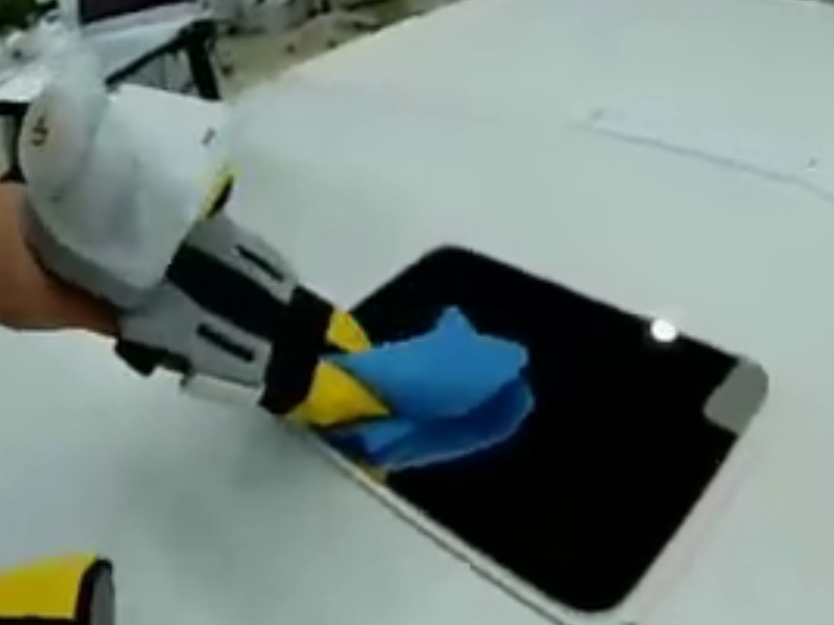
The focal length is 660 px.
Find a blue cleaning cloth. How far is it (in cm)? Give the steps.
Location: (452, 387)
Endpoints: (331, 437), (523, 355)
Span in pixels = sqrt((523 - 331)^2 + (437 - 355)^2) = 209 px
Actual span: about 10.0 cm
Distance = focal length * actual span / span in pixels = 660 * 10.0 / 209 = 31.6 cm
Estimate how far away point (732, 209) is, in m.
0.42
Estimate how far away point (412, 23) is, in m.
0.98
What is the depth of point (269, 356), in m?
0.27
